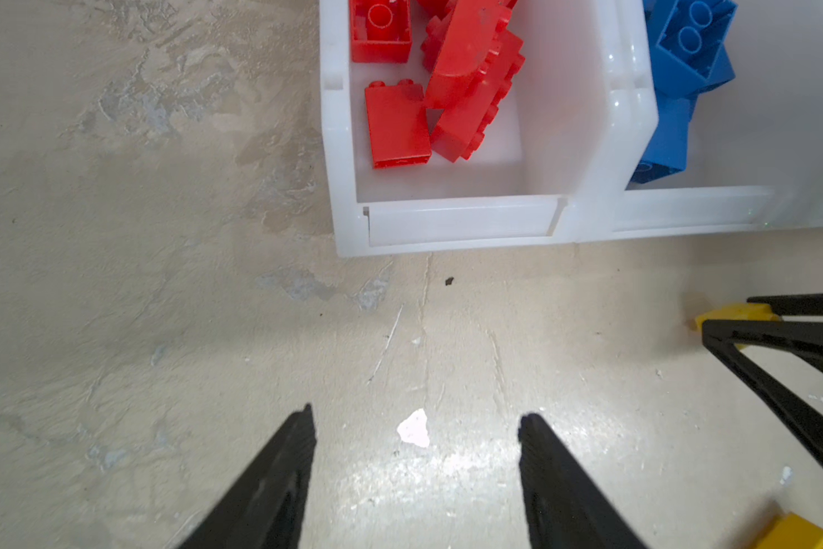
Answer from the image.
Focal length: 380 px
Input: How far does the hand have to reach forward to get level with the blue brick at pixel column 687, row 23?
Output: 0.151 meters.
Input: Give me the range from the camera to the yellow lego at pixel column 732, row 313.
Output: 0.213 meters.
Input: Is the yellow lego at pixel column 732, row 313 positioned to the left or right of the gripper in this frame?
Output: Right.
Input: How much left-right adjustment before the fingers are lined up with the blue brick at pixel column 687, row 23?
Output: Right by 0.140 meters.
Input: image from the wrist: is it up or down to get on the blue brick at pixel column 687, row 23
Output: Up.
